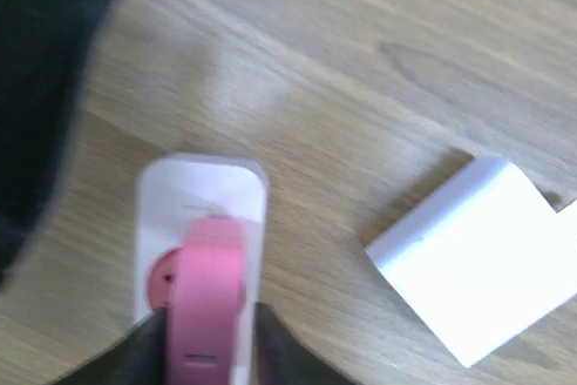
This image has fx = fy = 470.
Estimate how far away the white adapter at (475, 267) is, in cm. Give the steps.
Actual span ≈ 5.5 cm
Opposite edges: (418, 314), (550, 207)
Apparent span = sqrt((550 - 418)^2 + (314 - 207)^2) = 170 px
Distance = focal length * actual span / apparent span = 470 * 5.5 / 170 = 15.2 cm
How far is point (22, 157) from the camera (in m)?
0.08
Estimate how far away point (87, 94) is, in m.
0.18
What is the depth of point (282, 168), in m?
0.18
